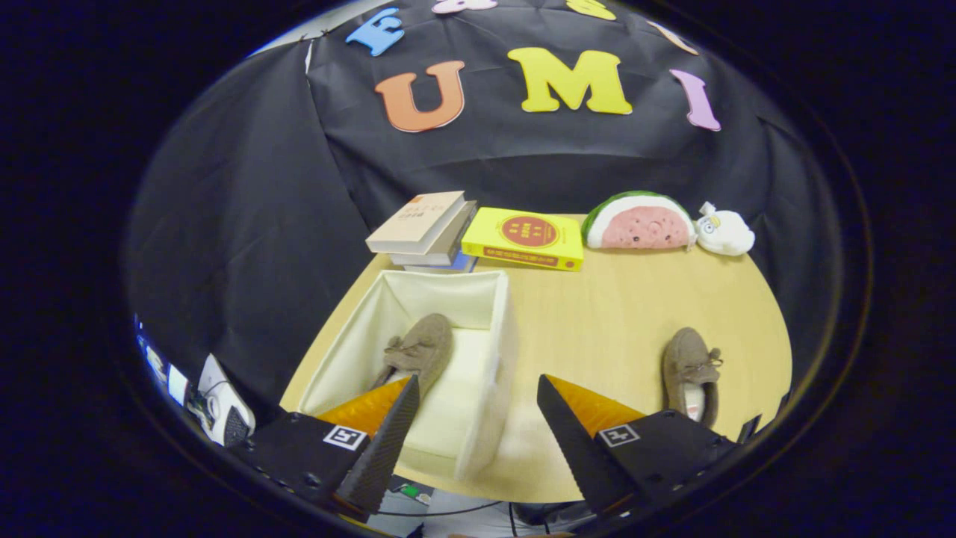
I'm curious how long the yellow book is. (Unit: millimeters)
264 mm
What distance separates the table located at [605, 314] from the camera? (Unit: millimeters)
392 mm
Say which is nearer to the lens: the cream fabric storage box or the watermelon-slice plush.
the cream fabric storage box
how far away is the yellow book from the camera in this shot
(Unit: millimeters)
517 mm
